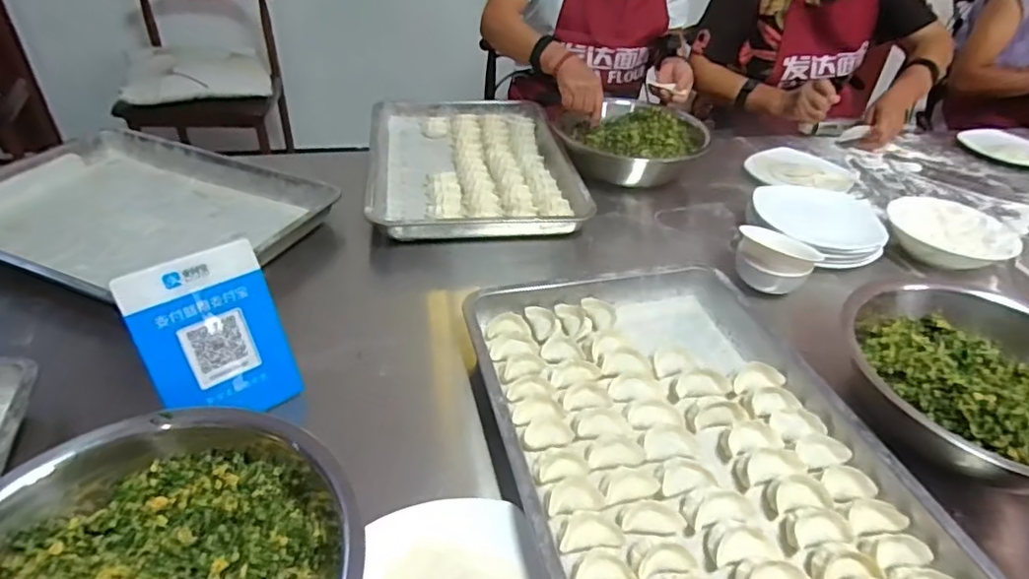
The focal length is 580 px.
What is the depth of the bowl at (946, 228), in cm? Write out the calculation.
Opposite edges: (887, 220), (1022, 248)
Physical size ~ 21.2 cm
Size in the image = sqrt((1022 - 887)**2 + (248 - 220)**2) = 138 px
Distance from the camera = focal length * physical size / size in the image = 580 * 21.2 / 138 = 89.1 cm
